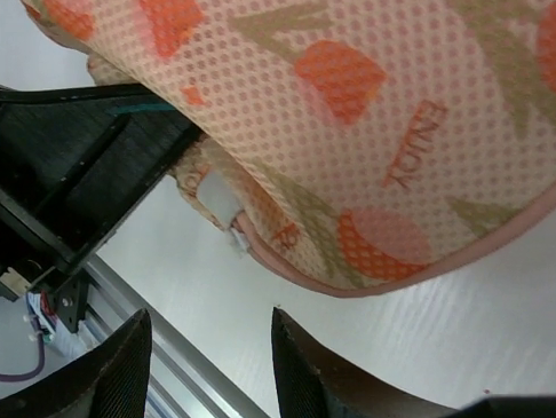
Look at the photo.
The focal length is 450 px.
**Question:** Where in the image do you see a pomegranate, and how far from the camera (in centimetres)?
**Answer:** I can't spot any pomegranate.

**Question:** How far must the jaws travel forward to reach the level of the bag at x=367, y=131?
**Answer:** The bag at x=367, y=131 is 1.4 centimetres ahead.

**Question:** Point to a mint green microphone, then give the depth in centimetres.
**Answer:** This photo doesn't show any mint green microphone.

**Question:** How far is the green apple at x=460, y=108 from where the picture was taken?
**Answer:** I can't find the green apple in this picture.

